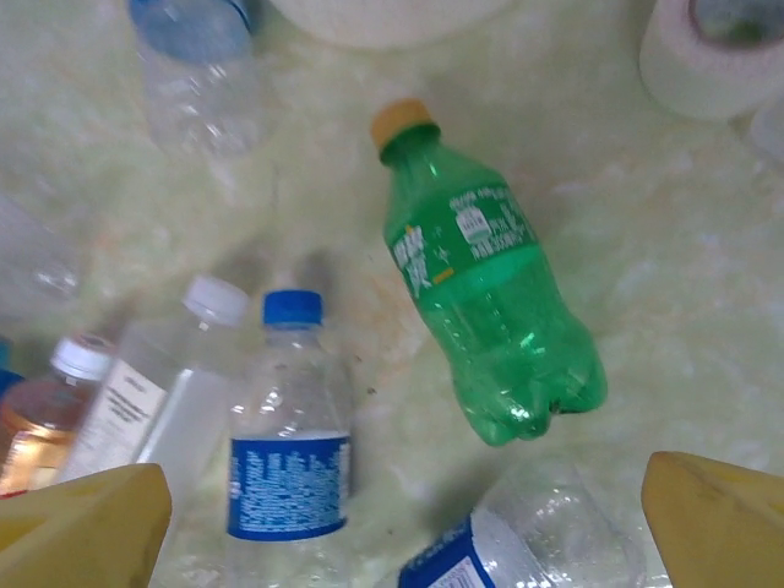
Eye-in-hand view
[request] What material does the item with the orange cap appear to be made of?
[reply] Translucent plastic
[request] Forward gap along the gripper's pointing direction between gripper tips and the green bottle at (490, 295), in inches? No need to be exact.
[reply] about 4 in
[request] Tell me which way, left or right, the TCP should go for the green bottle at (490, 295).
[reply] right
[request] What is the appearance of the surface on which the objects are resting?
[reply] It is a pale green surface with a mottled, marble-like pattern.
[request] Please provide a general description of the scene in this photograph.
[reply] Several bottles, most of them clear and one of them green, are spread out across a flat area, some lying down and some upright. White rolls are partly visible near the top edge, and two yellow gripper fingers appear at the lower corners.
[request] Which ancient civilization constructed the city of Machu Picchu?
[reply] The Inca civilization
